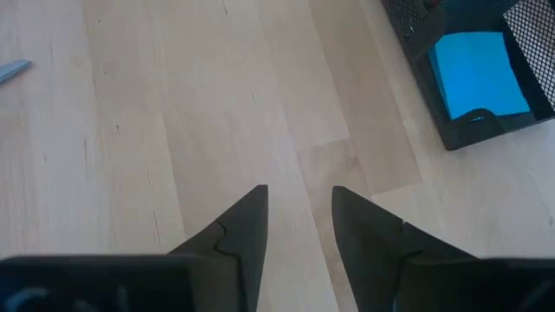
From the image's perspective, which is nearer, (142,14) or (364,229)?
(364,229)

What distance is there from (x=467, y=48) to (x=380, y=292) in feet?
0.822

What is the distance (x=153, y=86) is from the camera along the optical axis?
22.2 centimetres

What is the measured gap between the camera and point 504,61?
24.3 cm

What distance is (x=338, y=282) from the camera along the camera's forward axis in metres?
0.202

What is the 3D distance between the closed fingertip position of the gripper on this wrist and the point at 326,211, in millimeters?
110

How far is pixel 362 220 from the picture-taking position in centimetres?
7.6

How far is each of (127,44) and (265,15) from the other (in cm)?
11.8

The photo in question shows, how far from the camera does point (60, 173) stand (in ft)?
0.661

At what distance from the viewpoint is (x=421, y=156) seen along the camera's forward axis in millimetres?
229

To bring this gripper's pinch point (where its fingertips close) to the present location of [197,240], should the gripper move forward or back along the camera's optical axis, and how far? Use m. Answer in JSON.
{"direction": "back", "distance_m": 0.045}

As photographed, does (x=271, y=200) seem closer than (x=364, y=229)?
No

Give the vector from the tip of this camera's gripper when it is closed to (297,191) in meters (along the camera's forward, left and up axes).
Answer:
(0.105, -0.006, -0.009)

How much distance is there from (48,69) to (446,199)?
329mm

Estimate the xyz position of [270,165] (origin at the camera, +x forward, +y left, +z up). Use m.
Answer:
(0.217, 0.005, -0.008)

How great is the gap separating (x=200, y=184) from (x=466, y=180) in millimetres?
212

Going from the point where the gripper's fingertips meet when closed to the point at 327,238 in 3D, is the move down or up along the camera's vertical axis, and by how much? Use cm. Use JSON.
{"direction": "down", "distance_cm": 4.3}

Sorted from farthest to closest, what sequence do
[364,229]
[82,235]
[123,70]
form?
[123,70] > [82,235] > [364,229]

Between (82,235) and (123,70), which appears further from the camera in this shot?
(123,70)

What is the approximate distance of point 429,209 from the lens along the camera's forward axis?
0.220 metres

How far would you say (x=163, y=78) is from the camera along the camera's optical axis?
0.736 feet

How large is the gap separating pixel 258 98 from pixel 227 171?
64mm

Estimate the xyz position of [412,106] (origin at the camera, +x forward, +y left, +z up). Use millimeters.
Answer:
(239, -116, 42)

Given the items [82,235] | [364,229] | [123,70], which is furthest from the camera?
[123,70]

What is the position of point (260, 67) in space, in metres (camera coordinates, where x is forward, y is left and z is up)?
(0.234, 0.013, 0.073)

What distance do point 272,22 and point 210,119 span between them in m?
0.102

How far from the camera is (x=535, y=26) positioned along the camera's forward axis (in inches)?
9.80
